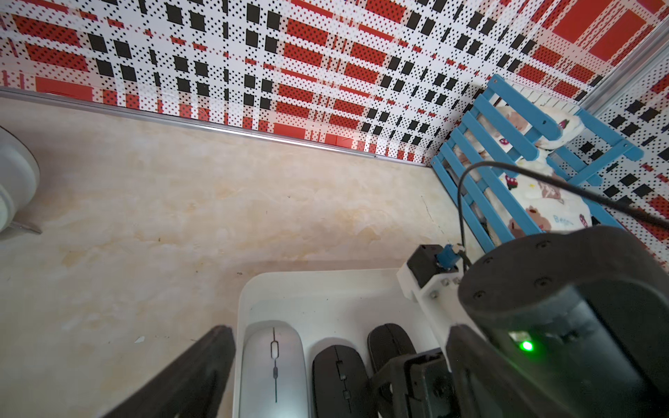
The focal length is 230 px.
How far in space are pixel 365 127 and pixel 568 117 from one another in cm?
44.4

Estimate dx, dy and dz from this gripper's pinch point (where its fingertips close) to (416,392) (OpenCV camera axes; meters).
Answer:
(0.057, 0.073, 0.071)

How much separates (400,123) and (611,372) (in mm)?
538

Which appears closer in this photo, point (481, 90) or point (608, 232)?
point (608, 232)

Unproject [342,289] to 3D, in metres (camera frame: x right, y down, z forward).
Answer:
(0.008, 0.100, 0.302)

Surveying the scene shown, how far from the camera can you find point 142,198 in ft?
0.996

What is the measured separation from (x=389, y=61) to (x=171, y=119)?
1.350 feet

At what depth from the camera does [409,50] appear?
0.444m

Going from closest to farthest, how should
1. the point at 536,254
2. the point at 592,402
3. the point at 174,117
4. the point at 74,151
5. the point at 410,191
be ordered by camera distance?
the point at 592,402, the point at 536,254, the point at 74,151, the point at 174,117, the point at 410,191

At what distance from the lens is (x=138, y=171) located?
327 mm

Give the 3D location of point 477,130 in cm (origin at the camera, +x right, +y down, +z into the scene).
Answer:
(28.9, -14.7, 48.2)

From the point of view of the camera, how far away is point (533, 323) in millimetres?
91

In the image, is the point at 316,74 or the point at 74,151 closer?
the point at 74,151

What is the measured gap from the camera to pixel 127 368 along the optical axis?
20.2 cm

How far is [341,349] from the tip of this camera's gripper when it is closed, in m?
0.176

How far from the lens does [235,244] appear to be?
0.999 feet

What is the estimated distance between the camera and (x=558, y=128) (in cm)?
35.7

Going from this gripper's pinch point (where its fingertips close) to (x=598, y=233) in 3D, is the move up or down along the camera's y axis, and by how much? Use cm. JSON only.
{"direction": "up", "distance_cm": 3.9}

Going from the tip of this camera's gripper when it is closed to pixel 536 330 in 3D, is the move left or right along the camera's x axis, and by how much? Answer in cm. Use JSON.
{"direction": "right", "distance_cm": 7.7}

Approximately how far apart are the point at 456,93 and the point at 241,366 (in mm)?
602

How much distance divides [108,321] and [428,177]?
1.915 feet

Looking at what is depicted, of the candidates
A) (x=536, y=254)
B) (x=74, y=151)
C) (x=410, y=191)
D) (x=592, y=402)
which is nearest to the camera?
(x=592, y=402)

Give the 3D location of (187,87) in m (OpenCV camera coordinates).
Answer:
(-0.272, -0.203, 0.426)

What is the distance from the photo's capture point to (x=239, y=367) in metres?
0.211

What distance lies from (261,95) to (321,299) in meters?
0.378

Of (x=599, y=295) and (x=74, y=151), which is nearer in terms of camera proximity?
(x=599, y=295)

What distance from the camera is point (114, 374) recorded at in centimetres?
19.7
